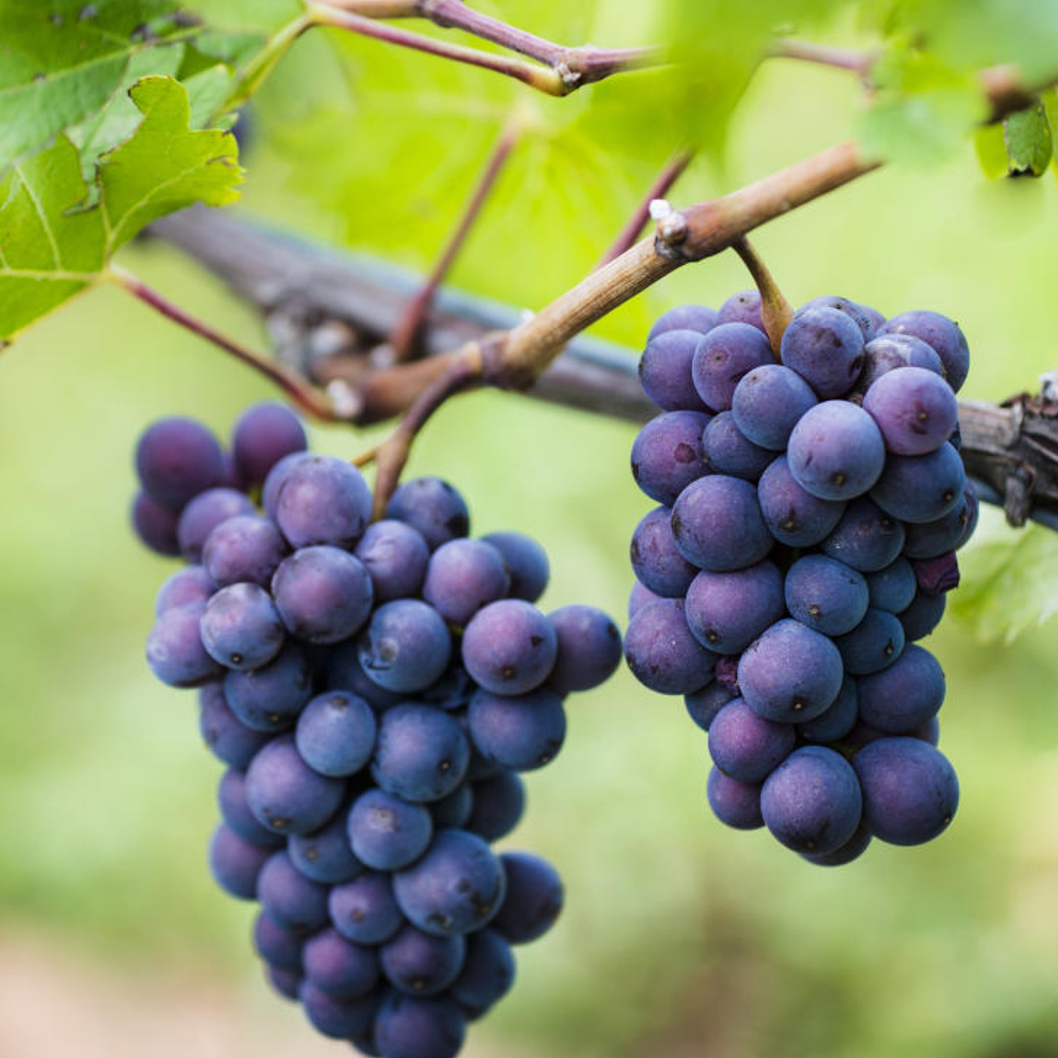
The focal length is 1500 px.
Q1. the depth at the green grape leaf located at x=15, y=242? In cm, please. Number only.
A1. 25.4

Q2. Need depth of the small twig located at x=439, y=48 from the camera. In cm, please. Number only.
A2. 23.9

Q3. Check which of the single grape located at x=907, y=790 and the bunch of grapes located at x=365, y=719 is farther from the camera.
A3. bunch of grapes

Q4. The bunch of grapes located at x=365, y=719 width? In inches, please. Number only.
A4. 2.8

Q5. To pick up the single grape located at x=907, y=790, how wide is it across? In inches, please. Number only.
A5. 0.6

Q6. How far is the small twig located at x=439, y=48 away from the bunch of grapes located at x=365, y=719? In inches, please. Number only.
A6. 4.3

